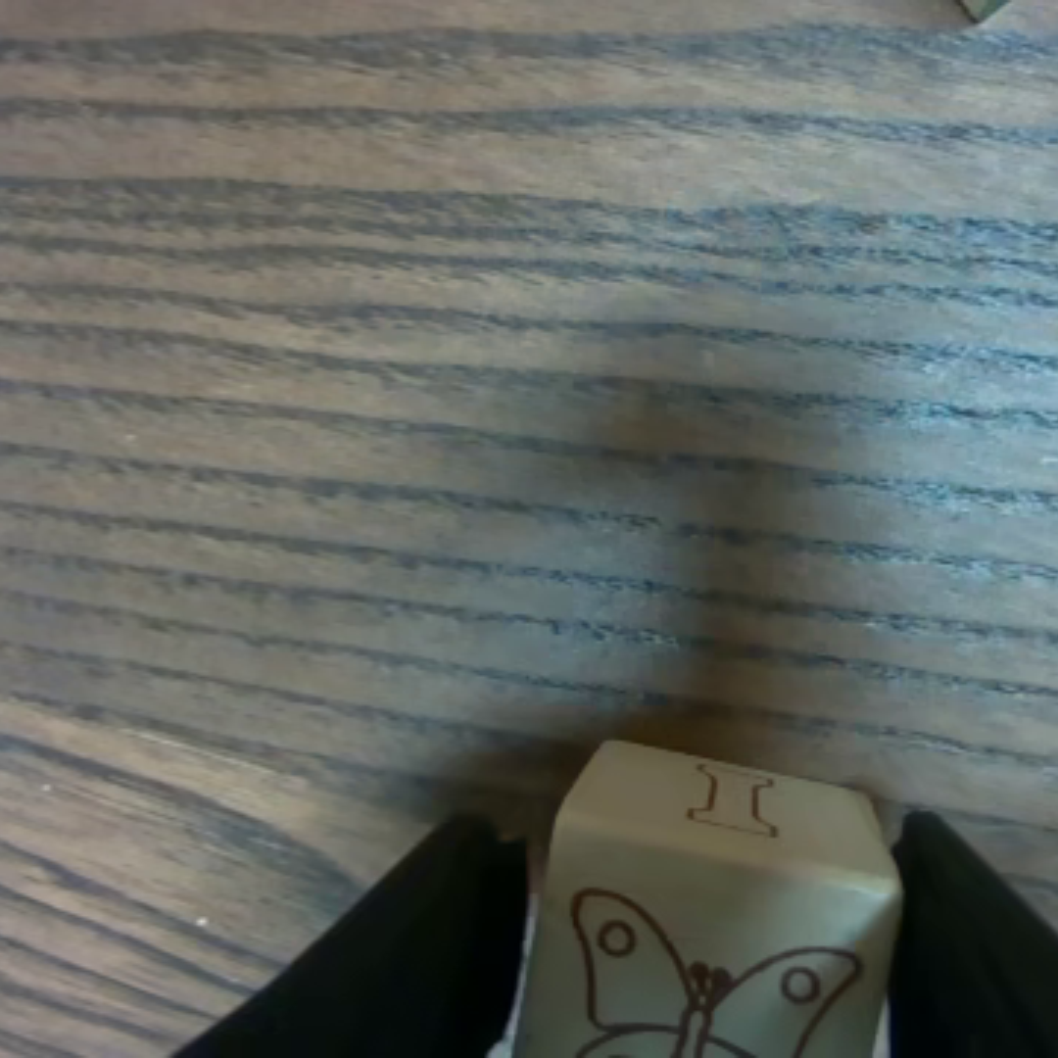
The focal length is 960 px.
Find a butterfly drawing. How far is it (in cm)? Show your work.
Pixel: (677, 1009)
Edge pixels: (586, 972), (859, 972)
Apparent size = 859 - 586 = 273 px
True size ≈ 2.3 cm
Depth = focal length · true size / apparent size = 960 · 2.3 / 273 = 8.1 cm
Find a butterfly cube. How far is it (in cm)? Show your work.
Pixel: (721, 891)
Edge pixels: (544, 894), (887, 961)
Apparent size = √((887 - 544)² + (961 - 894)²) = 349 px
True size ≈ 2.9 cm
Depth = focal length · true size / apparent size = 960 · 2.9 / 349 = 8.0 cm
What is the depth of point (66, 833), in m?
0.12
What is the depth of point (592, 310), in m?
0.11
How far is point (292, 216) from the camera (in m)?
0.11
